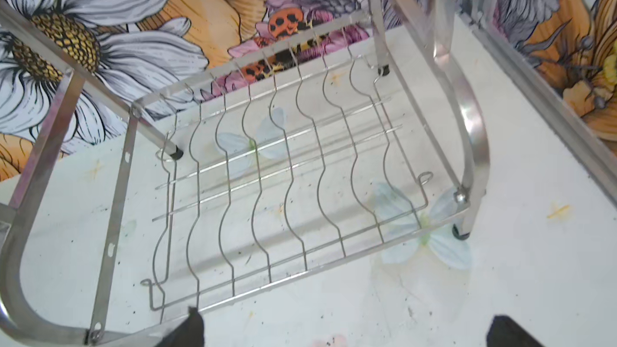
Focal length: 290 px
Prompt: How far do I shift left or right to line up with the dish rack near <280, 170>? (in centimetres) Use signs: + is right.
Response: -8.8

Prompt: depth of the dish rack near <280, 170>
(in centimetres)
Response: 37.3

